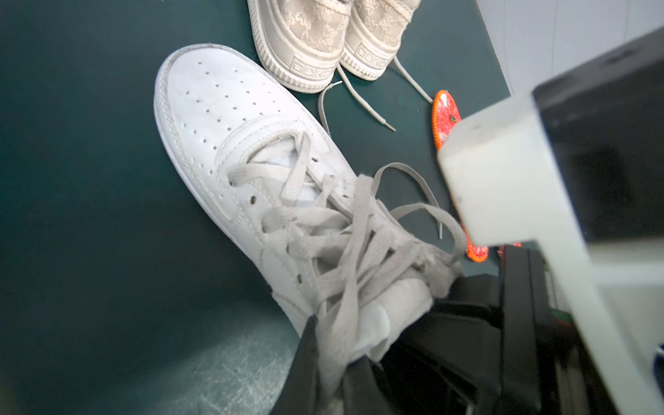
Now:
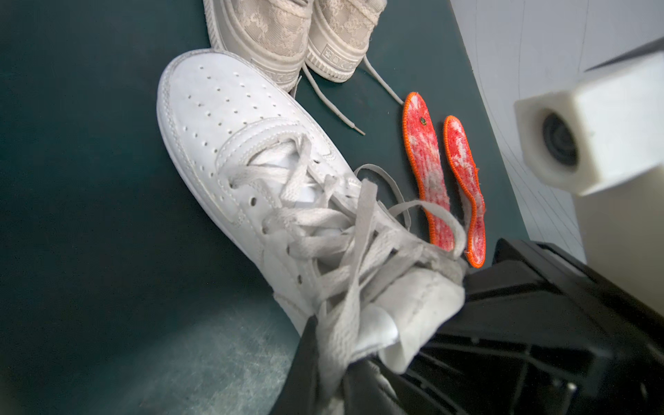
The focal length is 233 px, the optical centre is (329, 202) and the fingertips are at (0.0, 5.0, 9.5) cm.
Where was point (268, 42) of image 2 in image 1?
[311, 39]
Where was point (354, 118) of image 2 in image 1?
[386, 115]
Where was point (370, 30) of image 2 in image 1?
[403, 27]
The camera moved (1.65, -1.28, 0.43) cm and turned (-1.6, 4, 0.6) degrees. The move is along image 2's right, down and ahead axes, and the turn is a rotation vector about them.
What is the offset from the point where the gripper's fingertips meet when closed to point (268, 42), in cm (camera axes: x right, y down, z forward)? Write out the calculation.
Same point in image 1: (311, 39)
Lens distortion: small
Corrected for the turn = (311, 39) rotated by (1.6, -4, -0.6) degrees = (292, 28)
Shift in x = 292 - 268 = 24 px
Pixels from centre = 292 - 329 = -37 px
Depth = (focal length · move right - pixels from centre · move ahead) / shift = (233 · 1.65 - (-37) · 0.43) / 24 = (384.45 - (-15.91)) / 24 = 400.36 / 24 = 16.7 cm
Right of the camera ≈ -4.4 cm
Down from the camera ≈ -10.8 cm
Offset = (right, down, depth) - fingertips = (-4.4, -10.8, 16.7) - (0.0, 5.0, 9.5) = (-4.4, -15.8, 7.2) cm
Is that point where the fingertips would close? no
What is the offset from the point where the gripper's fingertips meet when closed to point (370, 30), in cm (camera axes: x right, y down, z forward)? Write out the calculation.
Same point in image 1: (403, 27)
Lens distortion: small
Corrected for the turn = (403, 27) rotated by (1.6, -4, -0.6) degrees = (385, 19)
Shift in x = 385 - 370 = 15 px
Pixels from centre = 385 - 329 = 56 px
Depth = (focal length · move right - pixels from centre · move ahead) / shift = (233 · 1.65 - 56 · 0.43) / 15 = (384.45 - 24.08) / 15 = 360.37 / 15 = 24.0 cm
Right of the camera ≈ 4.2 cm
Down from the camera ≈ -16.7 cm
Offset = (right, down, depth) - fingertips = (4.2, -16.7, 24.0) - (0.0, 5.0, 9.5) = (4.2, -21.7, 14.5) cm
Is that point where the fingertips would close? no
